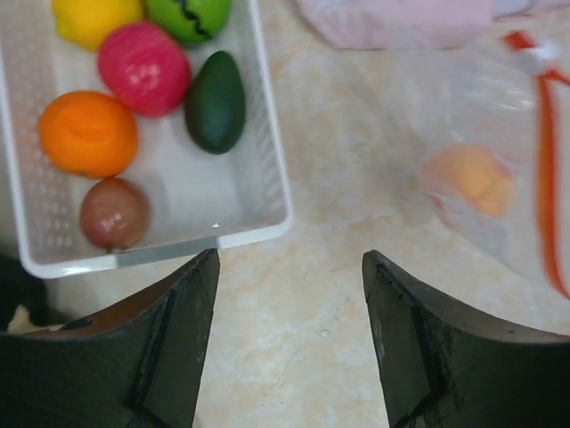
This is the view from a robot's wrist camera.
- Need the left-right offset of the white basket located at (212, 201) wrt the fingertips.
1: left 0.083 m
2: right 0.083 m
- 1
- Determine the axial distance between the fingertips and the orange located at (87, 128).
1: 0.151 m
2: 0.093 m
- 1
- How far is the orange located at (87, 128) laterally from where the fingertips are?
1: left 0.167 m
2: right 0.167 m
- 1
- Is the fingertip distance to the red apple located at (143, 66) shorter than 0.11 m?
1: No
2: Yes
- 1
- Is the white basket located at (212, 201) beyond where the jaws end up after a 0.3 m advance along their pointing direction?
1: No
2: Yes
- 1
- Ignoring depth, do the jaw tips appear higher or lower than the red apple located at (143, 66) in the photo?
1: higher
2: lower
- 2
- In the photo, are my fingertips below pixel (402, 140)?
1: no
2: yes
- 2
